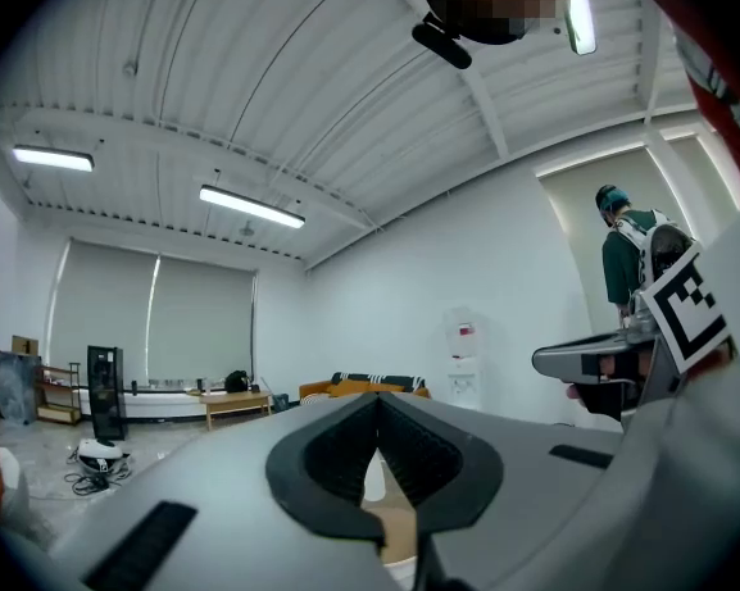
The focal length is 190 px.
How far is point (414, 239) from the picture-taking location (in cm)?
232.4

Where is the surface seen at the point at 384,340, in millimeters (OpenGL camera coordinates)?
(181, -583, -2467)

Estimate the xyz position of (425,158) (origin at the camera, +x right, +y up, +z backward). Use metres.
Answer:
(0.570, 1.449, -1.754)

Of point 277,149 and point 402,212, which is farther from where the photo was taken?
point 402,212

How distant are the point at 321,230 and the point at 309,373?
104.25 inches

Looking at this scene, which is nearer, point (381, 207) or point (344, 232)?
point (381, 207)

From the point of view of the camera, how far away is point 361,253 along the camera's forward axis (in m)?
2.957

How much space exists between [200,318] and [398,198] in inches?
137.45

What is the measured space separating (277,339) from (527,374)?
3613 mm

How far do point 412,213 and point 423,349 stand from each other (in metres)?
1.707

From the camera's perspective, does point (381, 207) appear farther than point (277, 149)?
Yes

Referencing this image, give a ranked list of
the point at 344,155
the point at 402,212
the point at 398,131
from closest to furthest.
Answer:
the point at 398,131 → the point at 344,155 → the point at 402,212

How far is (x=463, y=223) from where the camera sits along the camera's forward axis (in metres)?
1.914

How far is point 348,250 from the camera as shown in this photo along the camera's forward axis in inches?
125.14

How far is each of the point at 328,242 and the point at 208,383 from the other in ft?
10.084

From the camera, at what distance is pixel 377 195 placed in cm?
230.9

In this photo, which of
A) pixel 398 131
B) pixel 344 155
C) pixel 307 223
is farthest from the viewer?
pixel 307 223

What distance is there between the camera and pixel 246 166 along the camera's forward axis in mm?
1499

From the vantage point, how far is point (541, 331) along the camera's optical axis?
1.316 meters

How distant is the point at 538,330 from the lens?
1342 mm

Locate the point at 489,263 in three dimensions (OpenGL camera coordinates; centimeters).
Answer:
(116.3, 31.7, -170.3)

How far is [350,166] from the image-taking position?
5.989 feet

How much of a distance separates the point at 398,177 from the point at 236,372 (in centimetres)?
364.7
